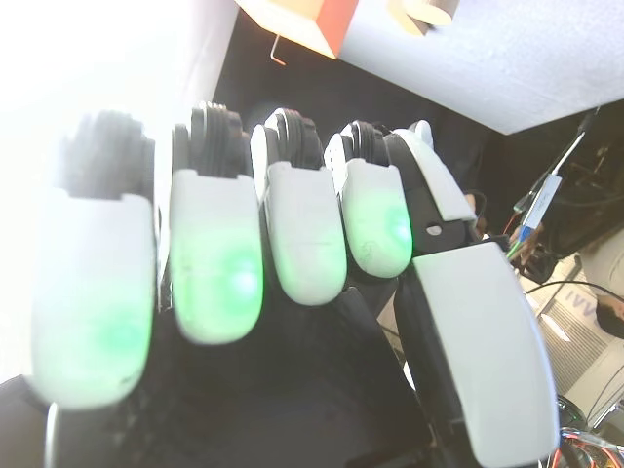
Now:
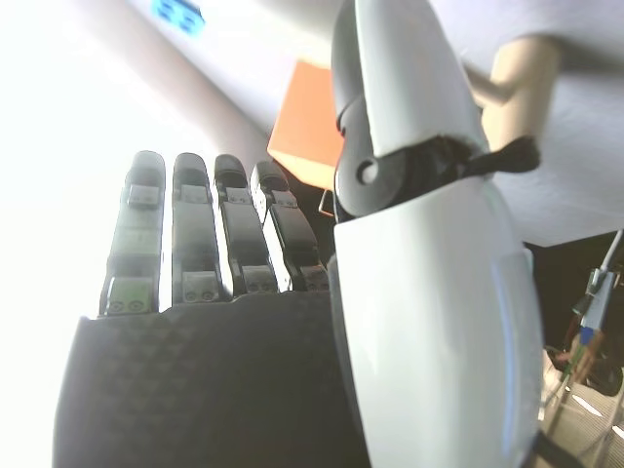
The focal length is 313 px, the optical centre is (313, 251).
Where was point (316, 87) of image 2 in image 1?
out of view
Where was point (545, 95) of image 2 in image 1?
out of view
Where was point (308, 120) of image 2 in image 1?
out of view
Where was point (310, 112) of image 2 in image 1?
out of view
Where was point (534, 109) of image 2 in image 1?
out of view
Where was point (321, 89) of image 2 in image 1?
out of view
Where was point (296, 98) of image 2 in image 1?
out of view
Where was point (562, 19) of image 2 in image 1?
out of view
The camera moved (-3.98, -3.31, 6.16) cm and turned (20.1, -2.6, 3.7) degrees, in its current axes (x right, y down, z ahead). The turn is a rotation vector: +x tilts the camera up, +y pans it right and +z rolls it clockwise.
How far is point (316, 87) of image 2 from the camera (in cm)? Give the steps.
Match in image 1: out of view, so can't triangulate
Depth by eye ≈ 26.9 cm
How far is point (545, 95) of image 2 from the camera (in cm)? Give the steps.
Match in image 1: out of view, so can't triangulate
Depth by eye ≈ 18.3 cm
